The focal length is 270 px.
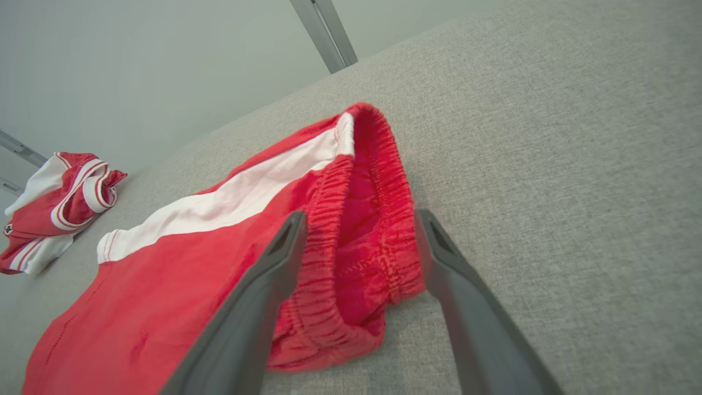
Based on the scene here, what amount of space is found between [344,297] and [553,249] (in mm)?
92

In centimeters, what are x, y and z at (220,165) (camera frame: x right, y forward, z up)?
(-13.7, 28.2, 3.1)

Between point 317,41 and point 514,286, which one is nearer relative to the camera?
point 514,286

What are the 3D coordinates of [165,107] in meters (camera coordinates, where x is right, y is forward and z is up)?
(-0.447, 0.637, 0.212)

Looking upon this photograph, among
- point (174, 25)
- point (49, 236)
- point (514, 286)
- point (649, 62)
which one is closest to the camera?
point (514, 286)

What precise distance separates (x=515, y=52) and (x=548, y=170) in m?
0.12

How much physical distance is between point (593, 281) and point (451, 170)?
81 millimetres

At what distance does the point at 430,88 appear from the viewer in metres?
0.21

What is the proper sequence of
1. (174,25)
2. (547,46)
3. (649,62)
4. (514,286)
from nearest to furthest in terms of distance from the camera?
(514,286)
(649,62)
(547,46)
(174,25)

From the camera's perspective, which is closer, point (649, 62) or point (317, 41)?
point (649, 62)

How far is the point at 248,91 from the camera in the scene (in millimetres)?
619

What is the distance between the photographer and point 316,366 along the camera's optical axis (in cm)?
12.5

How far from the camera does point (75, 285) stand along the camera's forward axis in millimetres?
281

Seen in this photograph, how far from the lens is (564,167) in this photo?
0.13m

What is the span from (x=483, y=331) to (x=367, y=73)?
10.48 inches

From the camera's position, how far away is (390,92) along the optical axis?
0.755 feet

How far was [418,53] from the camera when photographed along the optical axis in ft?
0.84

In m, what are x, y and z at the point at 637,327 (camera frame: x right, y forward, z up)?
(0.101, 0.089, -0.046)

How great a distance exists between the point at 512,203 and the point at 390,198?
60 millimetres

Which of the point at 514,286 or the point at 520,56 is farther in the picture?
the point at 520,56

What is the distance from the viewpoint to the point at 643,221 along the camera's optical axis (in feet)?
0.34

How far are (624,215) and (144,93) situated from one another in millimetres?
811

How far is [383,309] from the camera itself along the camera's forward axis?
0.12 meters
